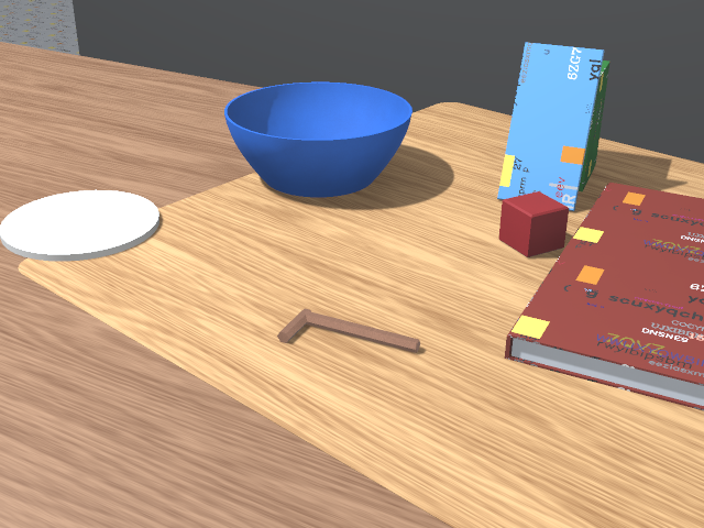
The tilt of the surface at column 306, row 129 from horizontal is 58°.
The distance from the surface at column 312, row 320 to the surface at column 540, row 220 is 14.3 centimeters.
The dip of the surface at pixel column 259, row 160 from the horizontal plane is 63°.
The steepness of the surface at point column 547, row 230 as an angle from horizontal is 90°.
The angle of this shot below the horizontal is 27°.
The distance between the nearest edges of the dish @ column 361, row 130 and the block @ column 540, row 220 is 8.6 centimeters.
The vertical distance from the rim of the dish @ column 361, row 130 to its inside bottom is 3.7 centimeters.
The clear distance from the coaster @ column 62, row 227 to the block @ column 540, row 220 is 19.8 centimeters.
